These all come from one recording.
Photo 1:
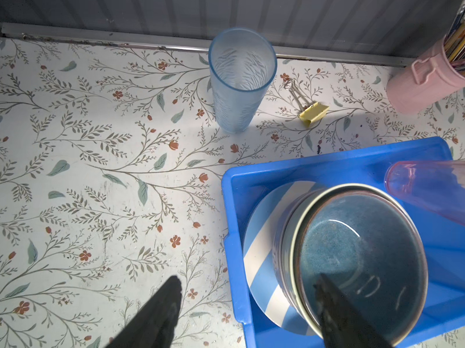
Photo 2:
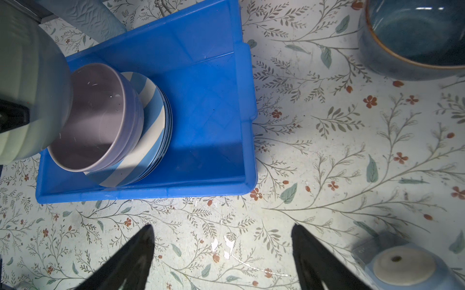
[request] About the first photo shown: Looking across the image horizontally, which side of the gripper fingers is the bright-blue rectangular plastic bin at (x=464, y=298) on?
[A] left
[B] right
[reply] [B]
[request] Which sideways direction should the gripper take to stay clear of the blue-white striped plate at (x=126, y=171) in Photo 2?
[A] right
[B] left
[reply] [A]
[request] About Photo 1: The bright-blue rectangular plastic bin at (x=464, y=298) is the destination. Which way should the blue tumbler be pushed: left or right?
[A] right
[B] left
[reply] [A]
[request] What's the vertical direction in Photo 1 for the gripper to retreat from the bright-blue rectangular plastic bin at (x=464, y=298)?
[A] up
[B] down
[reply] [A]
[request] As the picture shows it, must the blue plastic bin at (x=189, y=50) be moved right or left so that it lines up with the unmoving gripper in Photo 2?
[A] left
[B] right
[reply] [B]
